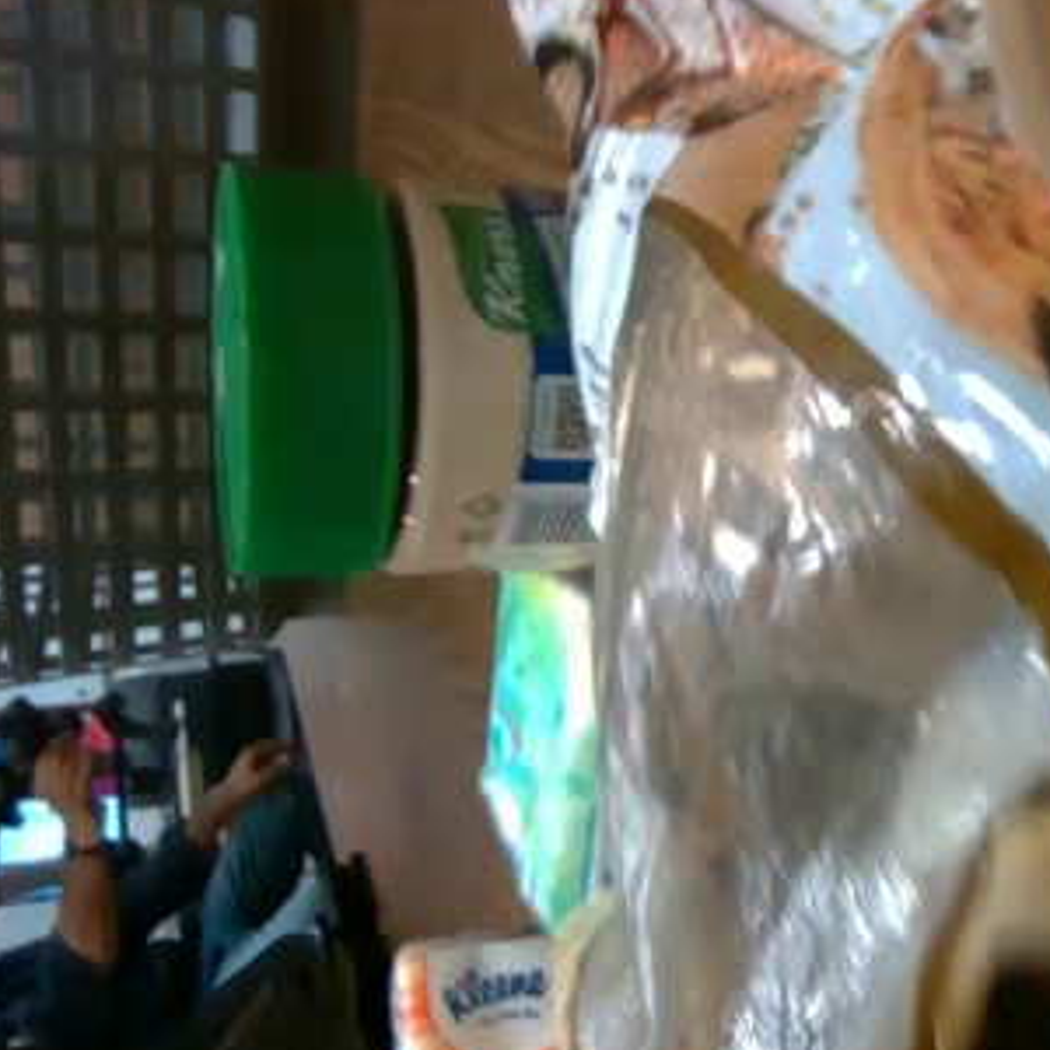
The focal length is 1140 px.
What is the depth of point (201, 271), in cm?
52.0
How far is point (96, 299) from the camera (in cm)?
50.1
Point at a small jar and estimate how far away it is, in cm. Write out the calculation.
Location: (407, 456)
Endpoints: (404, 183), (404, 572)
Span in the image = 572 - 183 = 389 px
True span: about 6.3 cm
Depth = focal length * true span / span in the image = 1140 * 6.3 / 389 = 18.5 cm
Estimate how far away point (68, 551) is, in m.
0.54
